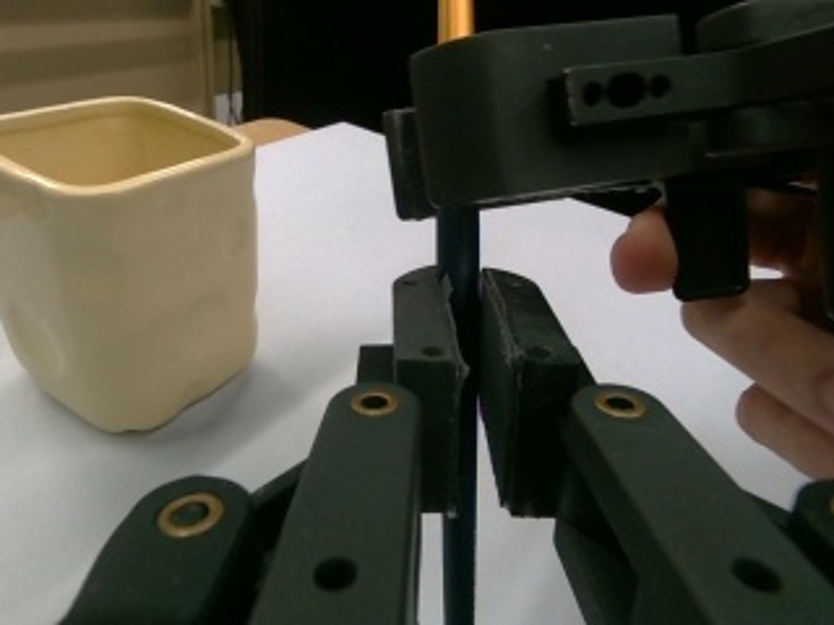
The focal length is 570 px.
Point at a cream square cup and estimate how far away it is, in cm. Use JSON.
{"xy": [92, 230], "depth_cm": 17.5}
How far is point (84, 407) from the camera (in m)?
0.225
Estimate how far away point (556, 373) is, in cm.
7.7
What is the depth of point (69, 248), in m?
0.180
